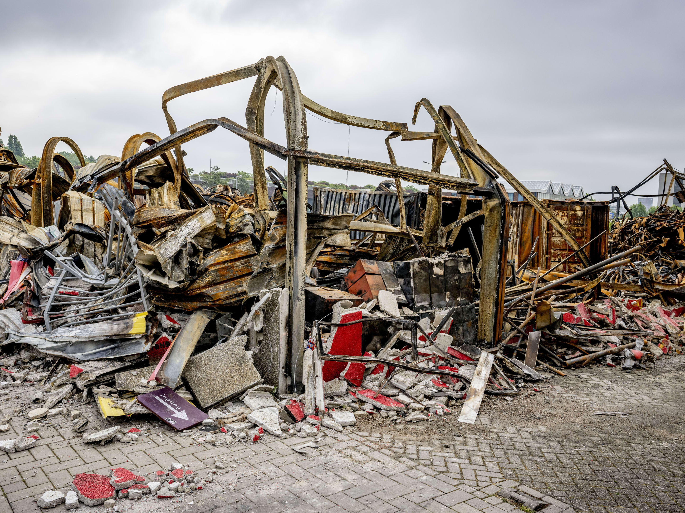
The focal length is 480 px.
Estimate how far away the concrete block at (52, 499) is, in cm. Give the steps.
Edges: (37, 500), (64, 497)
Actual size ≈ 17.6 cm
Apparent size = √((64 - 37)² + (500 - 497)²) = 27 px
Depth = focal length · actual size / apparent size = 480 · 17.6 / 27 = 312.9 cm
